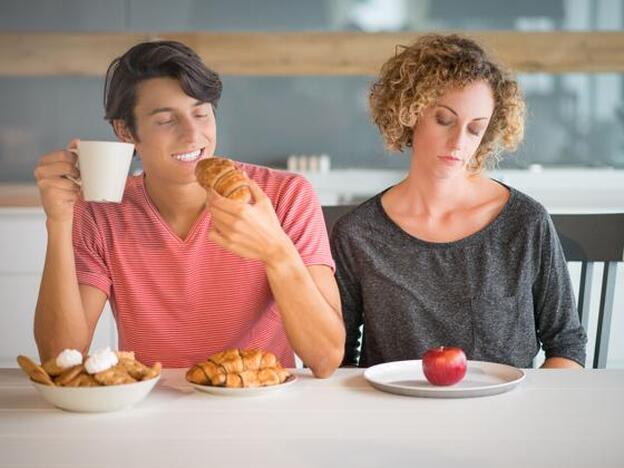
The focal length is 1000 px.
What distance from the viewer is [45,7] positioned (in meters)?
4.08

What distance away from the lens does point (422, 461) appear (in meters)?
1.03

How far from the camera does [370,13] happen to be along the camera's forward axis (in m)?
4.09

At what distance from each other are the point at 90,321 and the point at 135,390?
1.55ft

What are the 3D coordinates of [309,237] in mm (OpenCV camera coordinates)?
(-4, 6, 1626)

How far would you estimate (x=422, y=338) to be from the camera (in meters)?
1.87

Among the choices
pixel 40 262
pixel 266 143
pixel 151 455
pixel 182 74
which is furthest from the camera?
pixel 266 143

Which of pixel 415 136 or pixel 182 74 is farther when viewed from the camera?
pixel 415 136

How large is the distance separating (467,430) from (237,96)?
3.10 m

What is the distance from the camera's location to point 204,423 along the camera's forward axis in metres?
1.19

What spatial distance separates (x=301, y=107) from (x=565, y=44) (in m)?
1.10

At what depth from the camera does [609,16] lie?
4.07 m

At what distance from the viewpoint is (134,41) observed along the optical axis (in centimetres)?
404

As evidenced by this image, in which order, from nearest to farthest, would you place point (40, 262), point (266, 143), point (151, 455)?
point (151, 455)
point (40, 262)
point (266, 143)

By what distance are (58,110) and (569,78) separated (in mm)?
2122

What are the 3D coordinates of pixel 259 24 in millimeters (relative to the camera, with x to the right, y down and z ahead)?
(-212, -847, 4031)

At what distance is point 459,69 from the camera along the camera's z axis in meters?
1.93

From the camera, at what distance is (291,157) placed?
13.0 feet

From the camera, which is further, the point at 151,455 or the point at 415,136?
the point at 415,136

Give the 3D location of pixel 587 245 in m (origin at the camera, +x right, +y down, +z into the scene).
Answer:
(0.54, 0.02, 1.96)

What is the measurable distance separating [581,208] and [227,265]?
223 centimetres

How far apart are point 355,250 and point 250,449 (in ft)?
2.94
